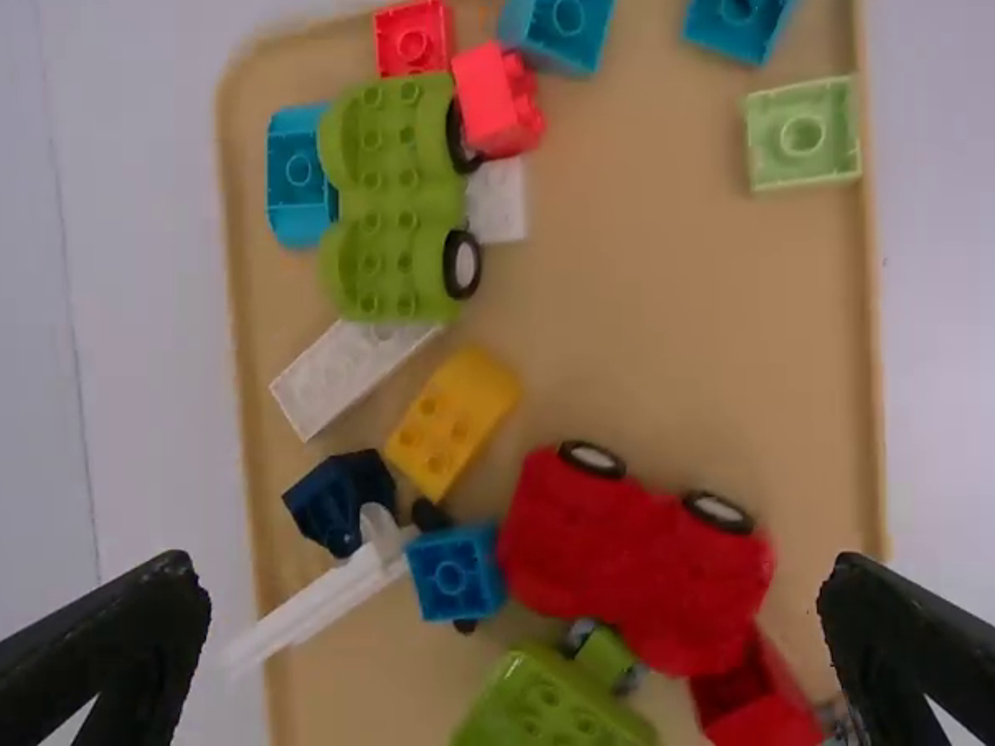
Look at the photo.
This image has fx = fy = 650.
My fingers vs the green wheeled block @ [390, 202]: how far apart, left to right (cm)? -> 4.6 cm to the left.
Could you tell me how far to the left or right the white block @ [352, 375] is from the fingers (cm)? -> 6.7 cm to the left.
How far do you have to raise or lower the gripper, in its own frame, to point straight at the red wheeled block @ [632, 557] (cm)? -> 9.1 cm down.
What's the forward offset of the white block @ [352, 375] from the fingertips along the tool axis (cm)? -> 17.6 cm.
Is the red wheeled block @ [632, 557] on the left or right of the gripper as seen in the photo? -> Right.
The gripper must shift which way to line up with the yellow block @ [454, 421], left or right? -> Left.
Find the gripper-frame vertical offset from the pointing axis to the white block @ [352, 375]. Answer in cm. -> 5.7 cm down.
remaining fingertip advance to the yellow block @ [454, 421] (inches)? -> 5.8 in.
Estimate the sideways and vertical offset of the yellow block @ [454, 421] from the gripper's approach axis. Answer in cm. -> 2.1 cm to the left and 6.2 cm down.
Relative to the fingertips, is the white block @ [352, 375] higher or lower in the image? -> Higher.
